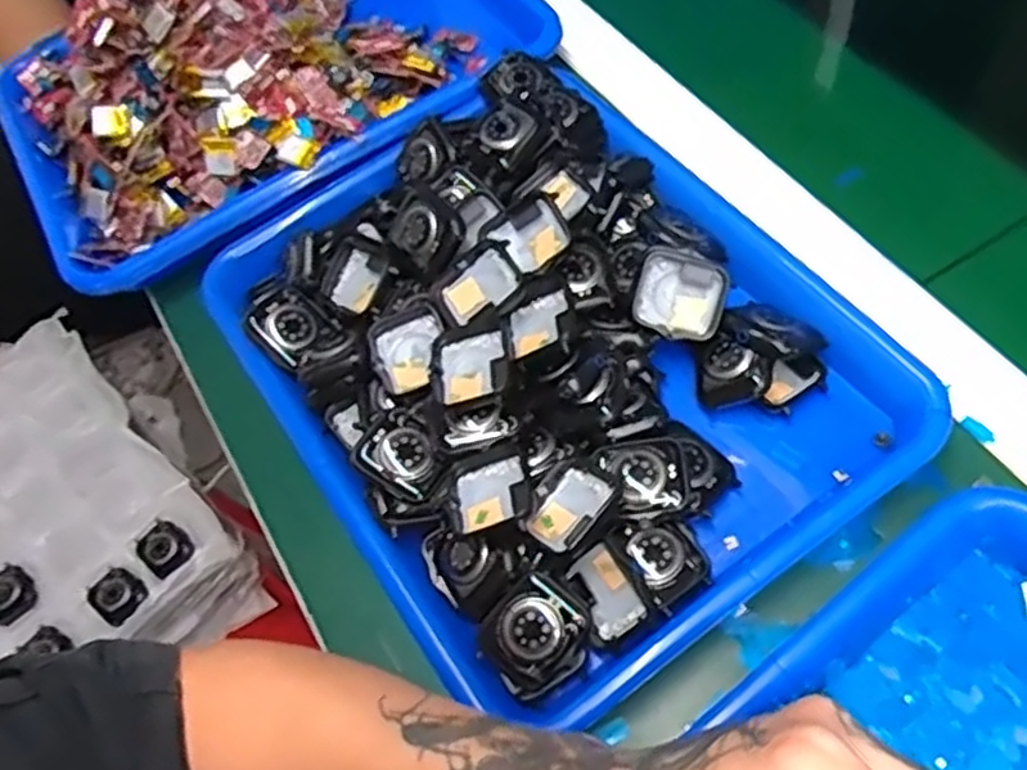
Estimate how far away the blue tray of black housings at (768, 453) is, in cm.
40.8
